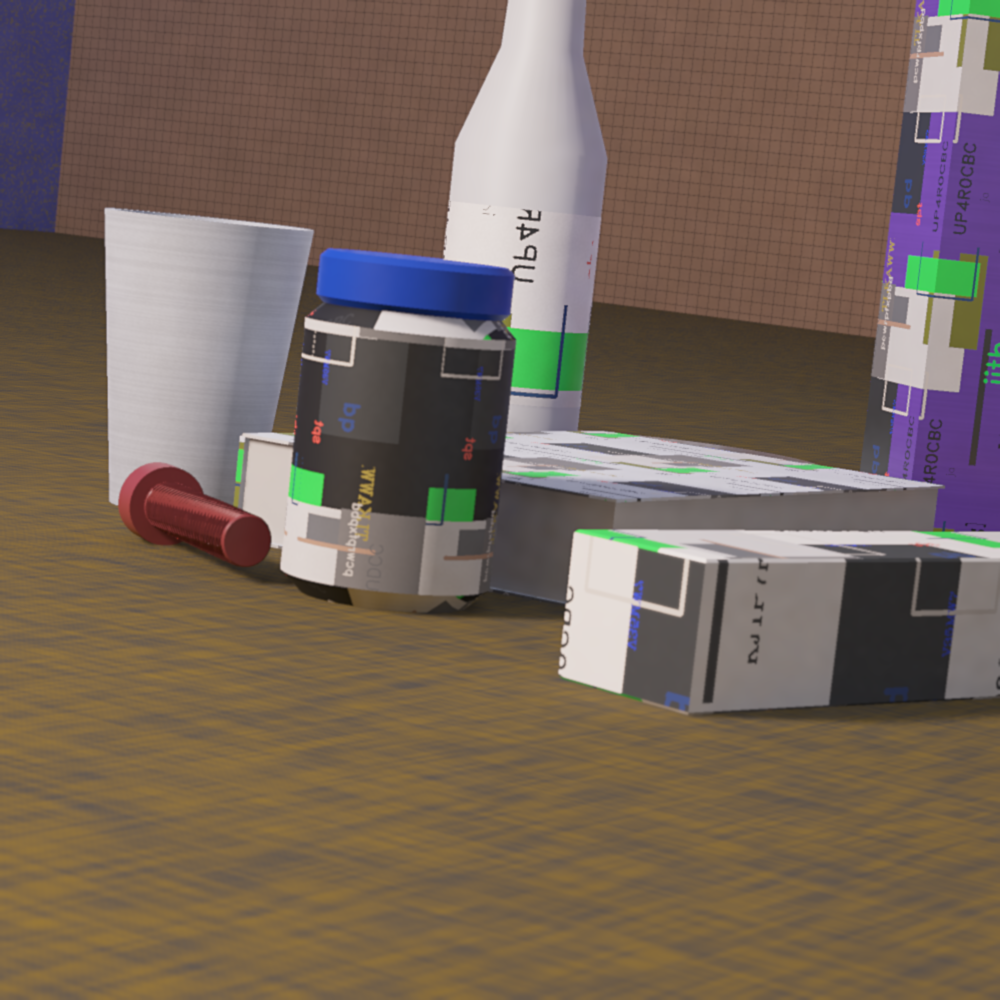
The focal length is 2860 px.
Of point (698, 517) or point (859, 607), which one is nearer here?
point (859, 607)

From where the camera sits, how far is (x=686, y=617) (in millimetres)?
684

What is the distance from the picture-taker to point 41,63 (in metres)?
4.26

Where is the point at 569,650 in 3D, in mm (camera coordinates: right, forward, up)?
(17, 715, -38)

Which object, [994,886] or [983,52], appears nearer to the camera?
[994,886]

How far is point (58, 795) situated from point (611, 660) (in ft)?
0.68

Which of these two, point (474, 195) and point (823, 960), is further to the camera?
point (474, 195)

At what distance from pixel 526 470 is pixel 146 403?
0.481 ft

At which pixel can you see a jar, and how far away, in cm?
[400,432], 79.1 cm

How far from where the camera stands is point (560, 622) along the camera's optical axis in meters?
0.82

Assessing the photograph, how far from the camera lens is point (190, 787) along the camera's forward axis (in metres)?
0.55

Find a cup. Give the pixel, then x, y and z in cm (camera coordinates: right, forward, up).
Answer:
[196,339], at (-10.2, 95.7, 5.4)

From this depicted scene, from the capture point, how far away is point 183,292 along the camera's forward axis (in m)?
0.95

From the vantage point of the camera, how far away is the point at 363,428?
0.79 meters

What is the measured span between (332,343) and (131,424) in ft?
0.62

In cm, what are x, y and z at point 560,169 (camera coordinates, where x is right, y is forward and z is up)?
(2.3, 109.8, 12.7)

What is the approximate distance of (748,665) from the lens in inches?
27.37

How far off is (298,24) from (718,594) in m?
3.46

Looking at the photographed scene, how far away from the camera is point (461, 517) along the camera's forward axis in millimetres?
801
